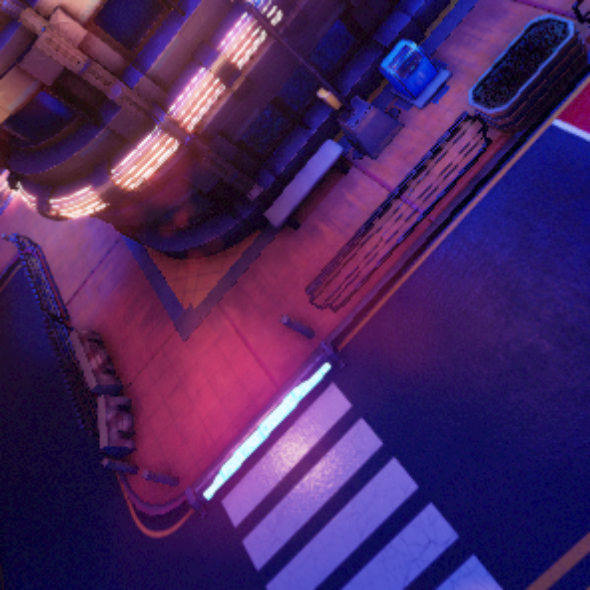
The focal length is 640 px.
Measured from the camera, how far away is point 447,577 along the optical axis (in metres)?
11.8

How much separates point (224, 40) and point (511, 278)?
24.0ft

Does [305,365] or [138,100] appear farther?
[305,365]

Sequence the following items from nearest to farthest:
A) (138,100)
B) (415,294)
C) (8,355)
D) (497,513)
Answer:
(497,513)
(138,100)
(415,294)
(8,355)

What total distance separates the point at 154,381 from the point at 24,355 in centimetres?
742

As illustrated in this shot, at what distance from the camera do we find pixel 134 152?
1317cm

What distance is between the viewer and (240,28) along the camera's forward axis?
1256 cm

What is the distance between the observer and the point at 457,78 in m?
15.1

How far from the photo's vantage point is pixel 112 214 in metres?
15.9

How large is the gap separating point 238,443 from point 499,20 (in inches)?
445

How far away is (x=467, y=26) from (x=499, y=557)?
11281 millimetres

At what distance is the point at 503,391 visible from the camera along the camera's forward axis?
1233 centimetres

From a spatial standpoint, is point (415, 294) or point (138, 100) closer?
point (138, 100)

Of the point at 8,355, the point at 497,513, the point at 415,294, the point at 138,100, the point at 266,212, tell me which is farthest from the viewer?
the point at 8,355

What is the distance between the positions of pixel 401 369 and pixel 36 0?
10080mm

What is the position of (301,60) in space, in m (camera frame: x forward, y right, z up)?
(13.41, 0.09, 5.03)

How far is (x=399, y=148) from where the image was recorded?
15297 mm

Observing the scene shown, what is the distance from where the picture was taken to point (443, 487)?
1234 centimetres

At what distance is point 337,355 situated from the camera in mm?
14370

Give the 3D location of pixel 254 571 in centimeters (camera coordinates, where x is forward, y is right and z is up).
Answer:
(1384, -98, -565)

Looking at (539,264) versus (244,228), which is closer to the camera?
(539,264)

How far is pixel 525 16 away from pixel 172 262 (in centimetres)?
1085

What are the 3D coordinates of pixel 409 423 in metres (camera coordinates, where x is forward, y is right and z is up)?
(13.09, 2.06, -2.39)
